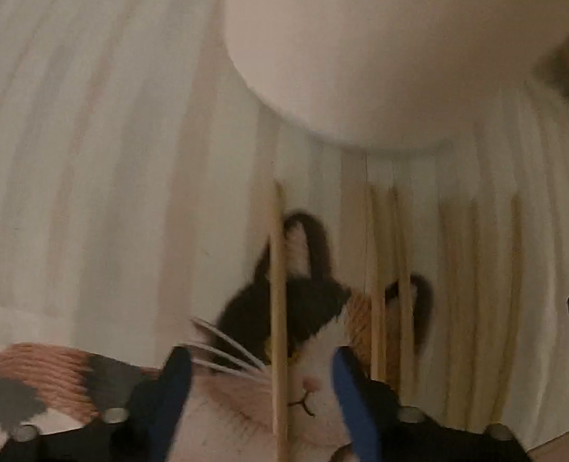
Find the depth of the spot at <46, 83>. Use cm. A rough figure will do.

14 cm

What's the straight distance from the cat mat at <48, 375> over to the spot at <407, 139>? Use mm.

216 mm

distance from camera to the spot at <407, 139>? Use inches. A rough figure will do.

6 in

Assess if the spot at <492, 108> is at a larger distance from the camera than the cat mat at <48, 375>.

yes

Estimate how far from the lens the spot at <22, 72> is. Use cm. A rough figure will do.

14 cm

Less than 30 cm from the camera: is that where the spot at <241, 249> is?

yes

